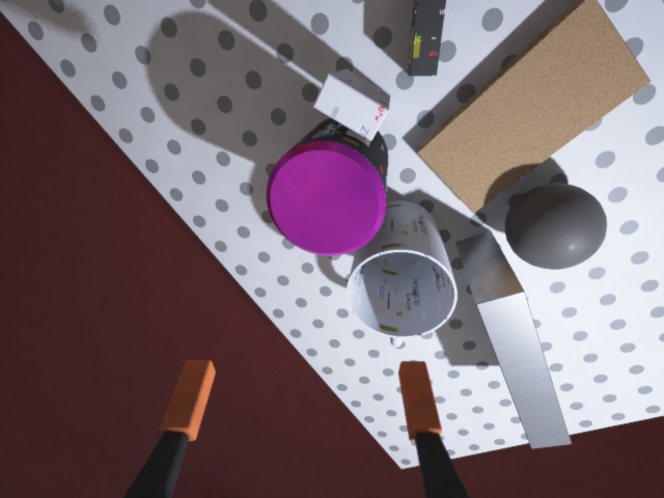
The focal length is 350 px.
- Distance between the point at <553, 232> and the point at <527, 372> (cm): 10.8
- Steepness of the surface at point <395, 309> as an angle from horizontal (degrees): 89
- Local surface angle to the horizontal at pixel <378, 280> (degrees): 88
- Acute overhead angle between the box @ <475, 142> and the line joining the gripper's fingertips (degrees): 47
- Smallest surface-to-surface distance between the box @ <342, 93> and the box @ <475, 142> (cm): 4.0
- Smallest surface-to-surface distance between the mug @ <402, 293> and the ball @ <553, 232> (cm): 4.9
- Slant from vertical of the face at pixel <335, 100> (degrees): 90
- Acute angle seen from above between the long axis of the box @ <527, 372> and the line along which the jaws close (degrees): 63
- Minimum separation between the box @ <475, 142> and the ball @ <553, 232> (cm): 1.1
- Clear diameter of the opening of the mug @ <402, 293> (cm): 7.3
